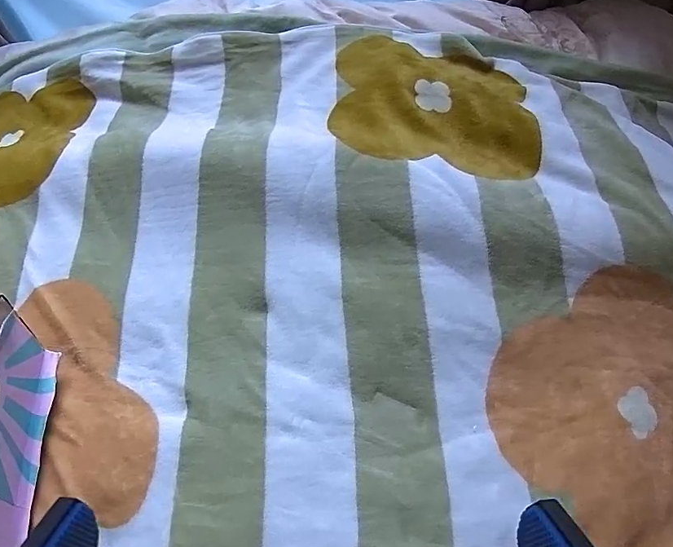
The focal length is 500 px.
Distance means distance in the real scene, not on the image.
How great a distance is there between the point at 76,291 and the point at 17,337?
10.7cm

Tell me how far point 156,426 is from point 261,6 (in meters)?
0.611

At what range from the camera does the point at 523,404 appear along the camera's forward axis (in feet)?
1.279

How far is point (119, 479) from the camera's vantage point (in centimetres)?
34.8

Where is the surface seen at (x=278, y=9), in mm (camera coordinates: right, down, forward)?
(-78, -396, 664)

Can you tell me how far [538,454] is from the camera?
36.0 centimetres

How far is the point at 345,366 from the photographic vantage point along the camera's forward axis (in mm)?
413

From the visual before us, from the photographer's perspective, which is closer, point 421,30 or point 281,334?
point 281,334

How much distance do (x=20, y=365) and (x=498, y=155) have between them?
514 millimetres

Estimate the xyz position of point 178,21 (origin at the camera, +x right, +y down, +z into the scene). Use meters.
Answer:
(-0.224, -0.387, 0.654)

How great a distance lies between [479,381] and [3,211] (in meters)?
0.552

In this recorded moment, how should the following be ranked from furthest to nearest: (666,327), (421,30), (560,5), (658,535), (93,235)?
(560,5)
(421,30)
(93,235)
(666,327)
(658,535)

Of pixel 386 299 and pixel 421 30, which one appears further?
pixel 421 30

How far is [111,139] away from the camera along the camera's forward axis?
534mm

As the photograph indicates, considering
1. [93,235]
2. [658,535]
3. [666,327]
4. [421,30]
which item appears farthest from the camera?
[421,30]

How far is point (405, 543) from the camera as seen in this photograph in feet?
1.065

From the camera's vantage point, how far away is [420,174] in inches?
19.08

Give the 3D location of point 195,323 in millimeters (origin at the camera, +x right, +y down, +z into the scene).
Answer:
(-128, 43, 437)

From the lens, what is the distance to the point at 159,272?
46.6 cm

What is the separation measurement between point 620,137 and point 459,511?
17.79 inches

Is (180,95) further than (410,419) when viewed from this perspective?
Yes

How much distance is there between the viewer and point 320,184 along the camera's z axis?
485mm

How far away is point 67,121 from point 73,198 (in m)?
0.170
